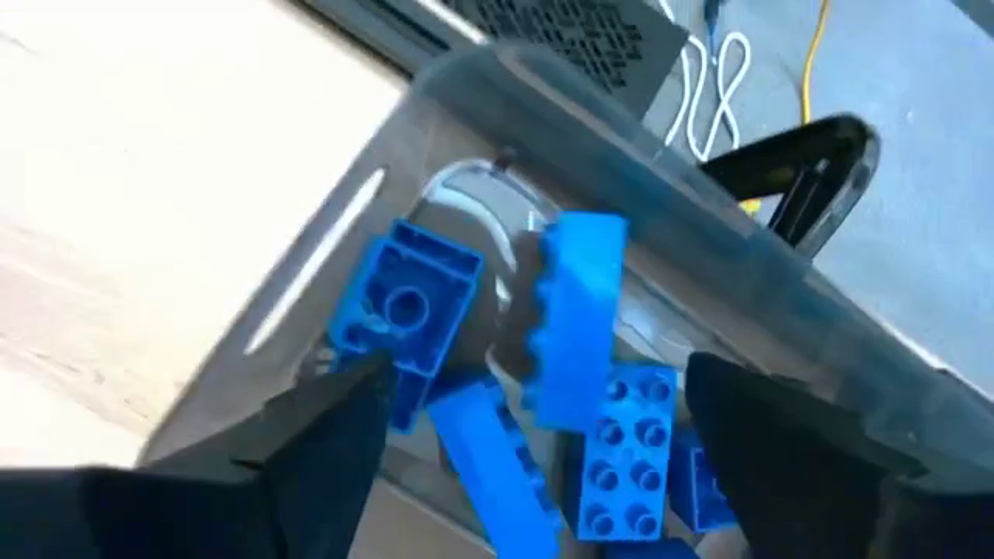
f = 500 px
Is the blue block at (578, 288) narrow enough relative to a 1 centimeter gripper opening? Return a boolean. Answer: False
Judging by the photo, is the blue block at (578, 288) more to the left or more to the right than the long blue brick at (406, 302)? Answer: Right
